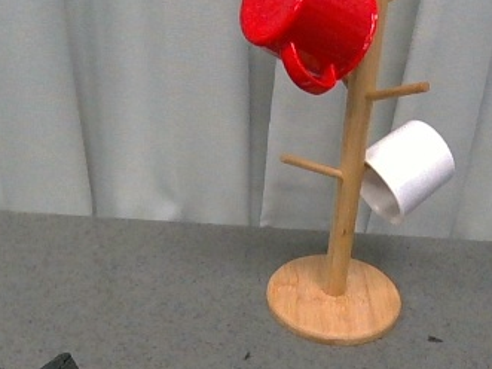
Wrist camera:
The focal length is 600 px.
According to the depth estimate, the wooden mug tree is twenty-two inches from the camera.
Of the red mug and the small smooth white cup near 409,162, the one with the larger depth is the small smooth white cup.
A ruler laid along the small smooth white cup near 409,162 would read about three inches.
